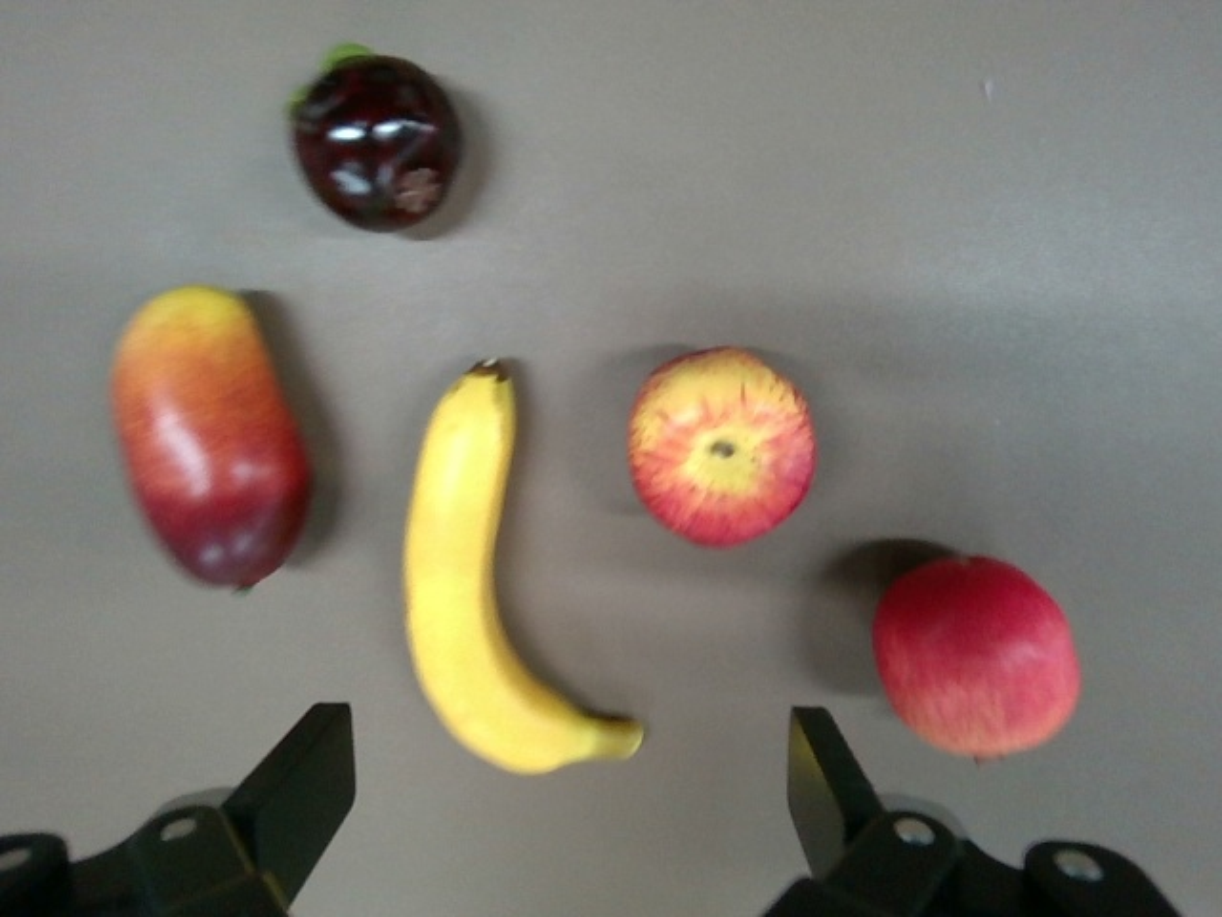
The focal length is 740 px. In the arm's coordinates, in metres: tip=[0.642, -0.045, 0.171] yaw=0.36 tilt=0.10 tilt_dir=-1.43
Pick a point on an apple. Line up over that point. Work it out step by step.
Apple: pixel (722, 446)
Spot straight below the gripper: (602, 533)
Gap right in the image: about 0.045 m
Gap up in the image: about 0.049 m
Image right, in the arm's axes = (cos(yaw), sin(yaw)) = (cos(0.36), sin(0.36)) = (0.936, 0.352)
Image up, in the arm's axes = (-sin(yaw), cos(yaw)) = (-0.352, 0.936)
Move = gap right * image right + gap up * image up = 0.045 * (0.936, 0.352) + 0.049 * (-0.352, 0.936) = (0.025, 0.062) m
Goal = tip + move = (0.642, -0.045) + (0.025, 0.062) = (0.667, 0.017) m
Length of the move = sqrt(0.025^2 + 0.062^2) = 0.067 m
Already lined up (within 0.02 m)? 0.067 >= 0.02, so no
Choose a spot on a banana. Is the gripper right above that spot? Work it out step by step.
Banana: pixel (468, 593)
Spot straight below the gripper: (602, 533)
Gap right in the image: about -0.055 m
Gap up in the image: about -0.016 m
Image right, in the arm's axes = (cos(yaw), sin(yaw)) = (cos(0.36), sin(0.36)) = (0.936, 0.352)
Image up, in the arm's axes = (-sin(yaw), cos(yaw)) = (-0.352, 0.936)
Move = gap right * image right + gap up * image up = -0.055 * (0.936, 0.352) + (-0.016) * (-0.352, 0.936) = (-0.046, -0.034) m
Goal = tip + move = (0.642, -0.045) + (-0.046, -0.034) = (0.596, -0.079) m
Length of the move = sqrt((-0.046)^2 + (-0.034)^2) = 0.057 m
Lined up (within 0.02 m)? 0.057 >= 0.02, so no
